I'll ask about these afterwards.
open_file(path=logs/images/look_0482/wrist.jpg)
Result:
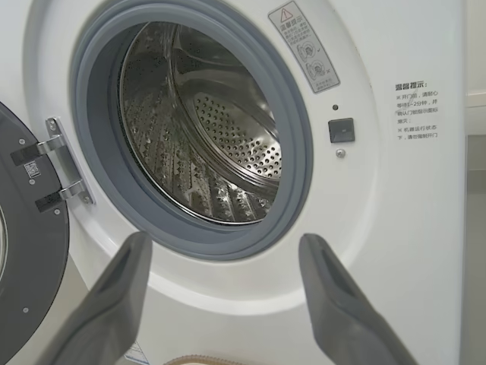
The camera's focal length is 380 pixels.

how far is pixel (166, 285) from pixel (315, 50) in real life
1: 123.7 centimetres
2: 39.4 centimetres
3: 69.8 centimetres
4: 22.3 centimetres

2: 39.4 centimetres

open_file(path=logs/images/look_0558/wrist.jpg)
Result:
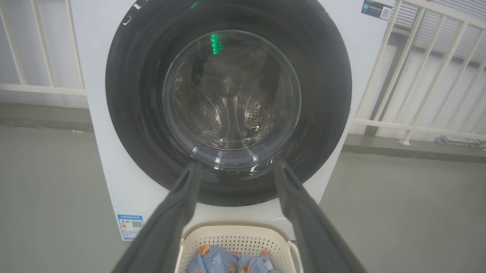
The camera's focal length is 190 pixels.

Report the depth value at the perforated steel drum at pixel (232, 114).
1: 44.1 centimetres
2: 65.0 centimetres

1: 44.1 centimetres

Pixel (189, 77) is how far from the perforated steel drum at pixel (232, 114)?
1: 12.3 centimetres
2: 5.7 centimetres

1: 12.3 centimetres

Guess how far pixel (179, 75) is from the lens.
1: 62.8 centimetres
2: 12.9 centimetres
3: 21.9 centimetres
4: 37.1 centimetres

4: 37.1 centimetres

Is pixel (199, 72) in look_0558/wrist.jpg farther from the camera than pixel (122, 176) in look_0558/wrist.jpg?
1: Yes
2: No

2: No

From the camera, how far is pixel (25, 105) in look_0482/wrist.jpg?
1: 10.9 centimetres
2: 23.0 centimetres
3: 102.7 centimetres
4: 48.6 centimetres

4: 48.6 centimetres

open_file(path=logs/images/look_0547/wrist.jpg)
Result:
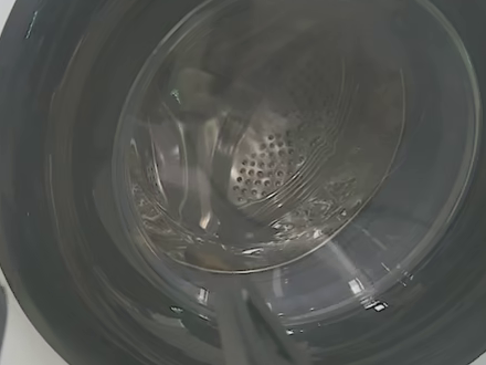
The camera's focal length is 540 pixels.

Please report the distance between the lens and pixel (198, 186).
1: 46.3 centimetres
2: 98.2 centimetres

1: 46.3 centimetres

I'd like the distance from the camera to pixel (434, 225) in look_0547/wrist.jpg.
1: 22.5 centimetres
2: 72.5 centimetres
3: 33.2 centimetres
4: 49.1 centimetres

4: 49.1 centimetres

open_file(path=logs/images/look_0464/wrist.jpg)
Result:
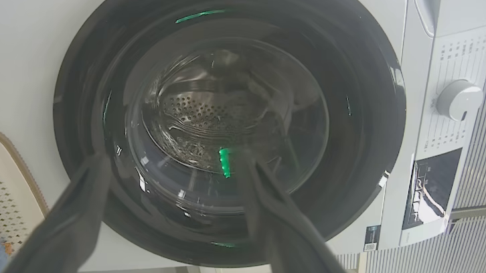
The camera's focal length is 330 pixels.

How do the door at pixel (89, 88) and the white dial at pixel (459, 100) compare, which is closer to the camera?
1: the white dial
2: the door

2: the door

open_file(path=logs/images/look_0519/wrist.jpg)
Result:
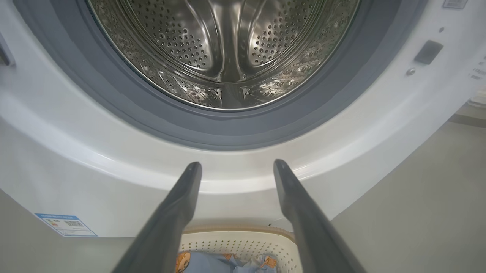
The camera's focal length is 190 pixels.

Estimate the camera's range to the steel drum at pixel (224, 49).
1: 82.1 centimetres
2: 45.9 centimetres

2: 45.9 centimetres

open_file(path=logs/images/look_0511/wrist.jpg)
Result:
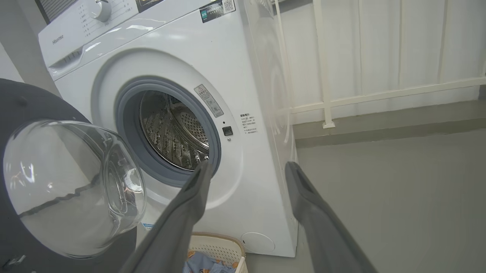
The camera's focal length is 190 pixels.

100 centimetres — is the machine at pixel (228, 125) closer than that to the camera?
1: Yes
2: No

1: Yes

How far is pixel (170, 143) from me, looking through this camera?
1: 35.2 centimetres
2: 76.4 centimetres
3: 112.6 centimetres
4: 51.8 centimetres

2: 76.4 centimetres

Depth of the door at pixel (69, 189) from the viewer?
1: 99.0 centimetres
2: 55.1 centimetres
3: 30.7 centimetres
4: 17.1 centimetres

3: 30.7 centimetres

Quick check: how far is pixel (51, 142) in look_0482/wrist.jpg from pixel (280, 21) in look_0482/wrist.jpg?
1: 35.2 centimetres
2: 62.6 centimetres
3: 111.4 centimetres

1: 35.2 centimetres

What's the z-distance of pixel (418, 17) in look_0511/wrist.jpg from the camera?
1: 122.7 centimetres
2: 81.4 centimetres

2: 81.4 centimetres

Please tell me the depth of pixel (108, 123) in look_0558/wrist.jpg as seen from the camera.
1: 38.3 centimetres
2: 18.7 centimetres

1: 38.3 centimetres

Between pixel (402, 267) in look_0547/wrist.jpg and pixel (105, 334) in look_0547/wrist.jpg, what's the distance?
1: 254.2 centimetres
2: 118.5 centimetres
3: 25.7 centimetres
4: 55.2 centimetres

3: 25.7 centimetres

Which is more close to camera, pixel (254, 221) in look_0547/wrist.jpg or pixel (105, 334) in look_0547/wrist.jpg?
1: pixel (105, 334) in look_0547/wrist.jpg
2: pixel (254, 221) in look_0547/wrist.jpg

1: pixel (105, 334) in look_0547/wrist.jpg

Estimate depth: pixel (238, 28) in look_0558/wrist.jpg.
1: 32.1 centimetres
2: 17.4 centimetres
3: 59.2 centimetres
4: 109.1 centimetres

1: 32.1 centimetres

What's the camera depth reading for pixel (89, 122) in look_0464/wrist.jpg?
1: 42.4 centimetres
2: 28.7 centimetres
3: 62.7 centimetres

1: 42.4 centimetres

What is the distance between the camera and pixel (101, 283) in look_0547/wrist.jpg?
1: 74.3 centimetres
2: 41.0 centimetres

2: 41.0 centimetres

